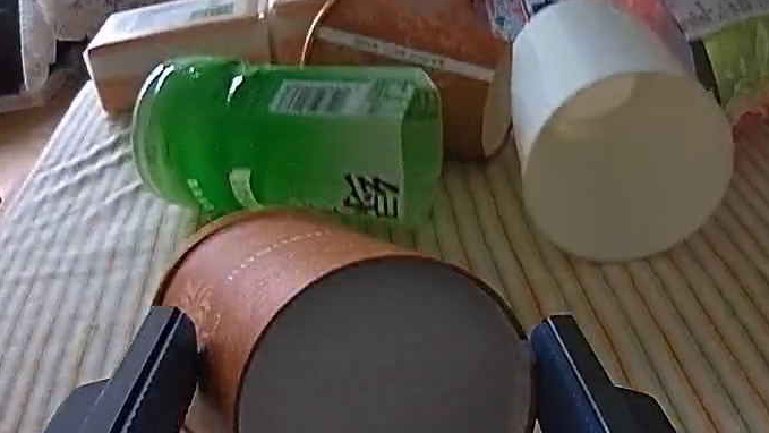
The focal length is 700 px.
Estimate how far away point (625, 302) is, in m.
0.219
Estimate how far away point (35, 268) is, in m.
0.281
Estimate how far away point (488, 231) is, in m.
0.265
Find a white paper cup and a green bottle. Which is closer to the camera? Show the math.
White paper cup: pixel (620, 137), depth ~ 21.4 cm
Green bottle: pixel (223, 133), depth ~ 26.3 cm
Comparison: 21.4 < 26.3
Closer to the camera: white paper cup
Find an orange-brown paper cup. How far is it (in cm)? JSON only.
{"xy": [368, 379], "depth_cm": 10.1}
